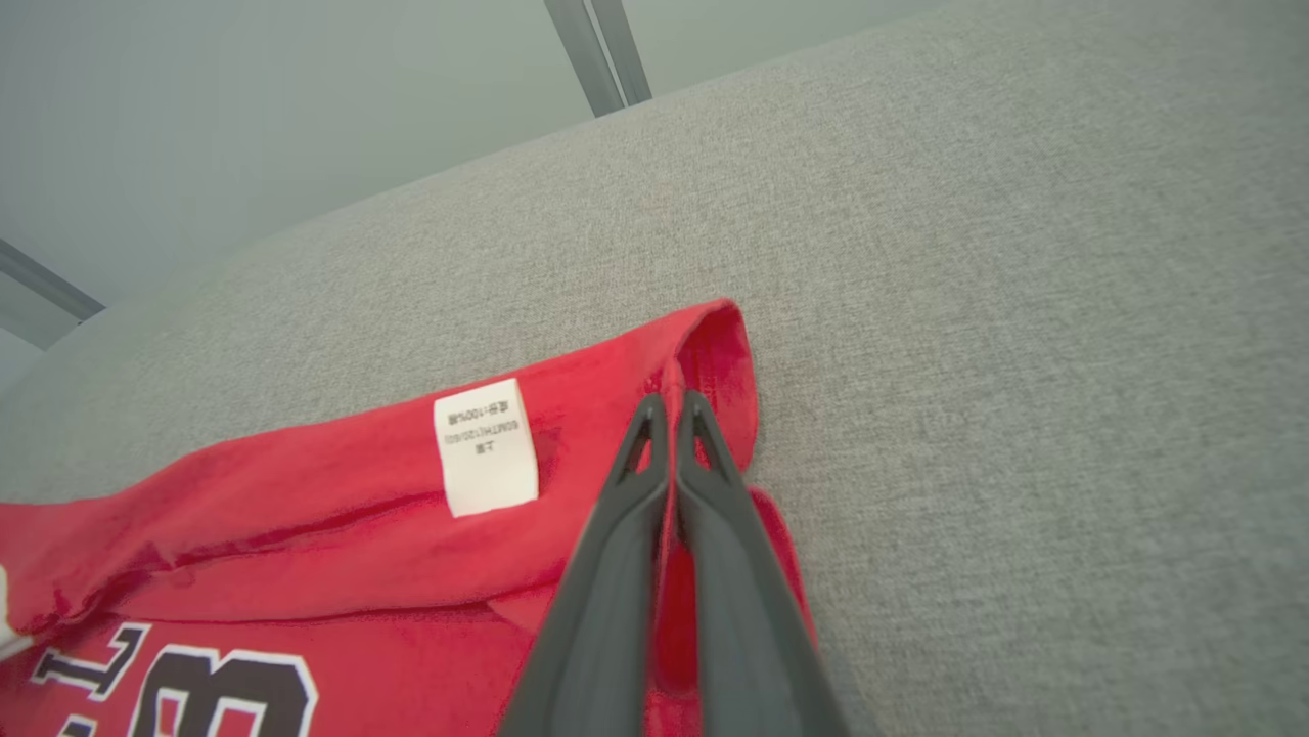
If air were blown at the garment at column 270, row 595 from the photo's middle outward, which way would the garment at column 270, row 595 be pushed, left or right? left
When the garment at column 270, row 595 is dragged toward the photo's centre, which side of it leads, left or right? right
